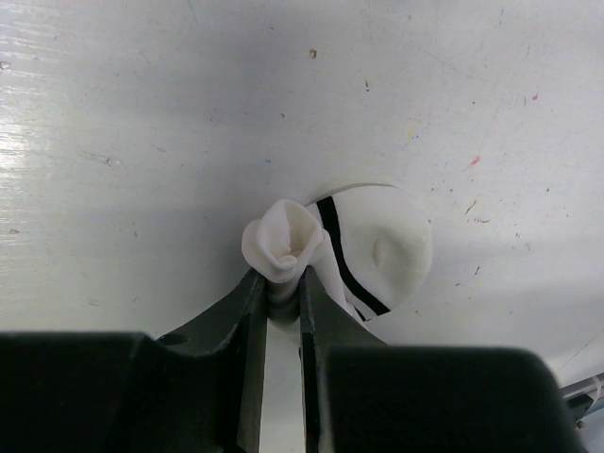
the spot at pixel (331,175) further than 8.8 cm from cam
Yes
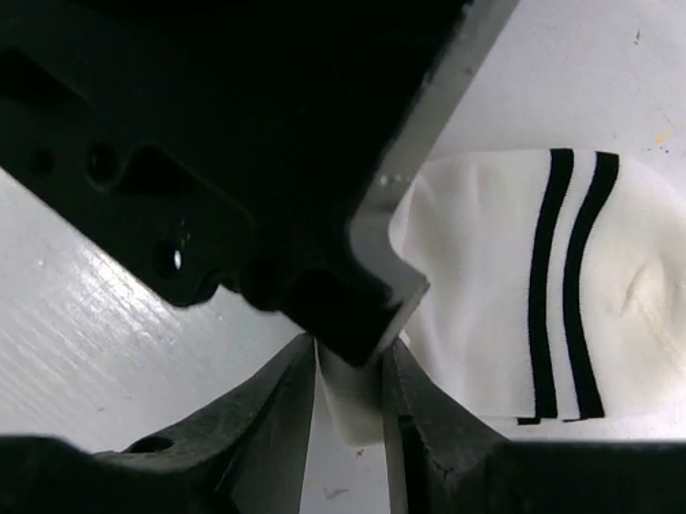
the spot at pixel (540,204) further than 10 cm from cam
Yes
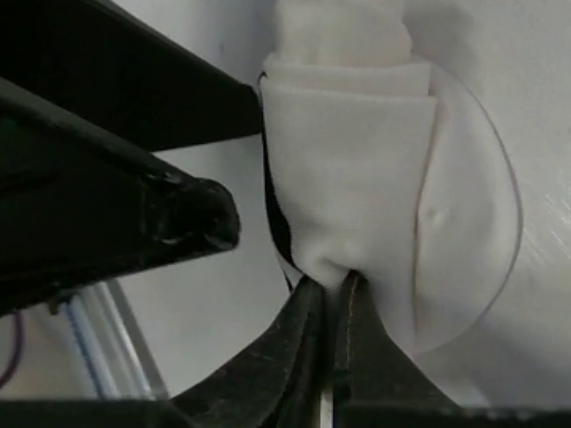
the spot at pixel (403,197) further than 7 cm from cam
Yes
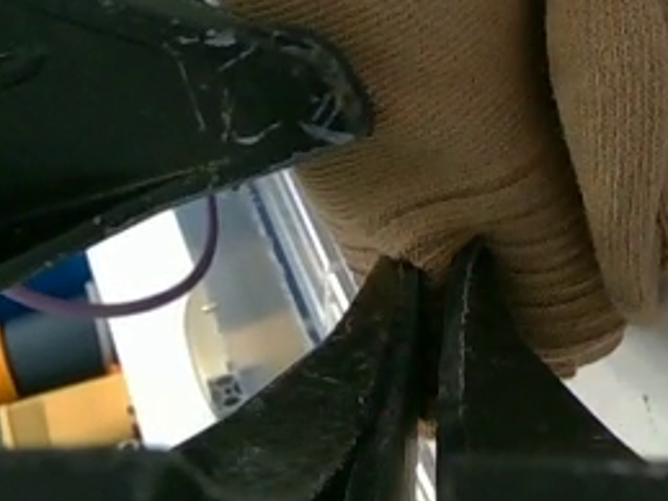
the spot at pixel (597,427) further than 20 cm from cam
No
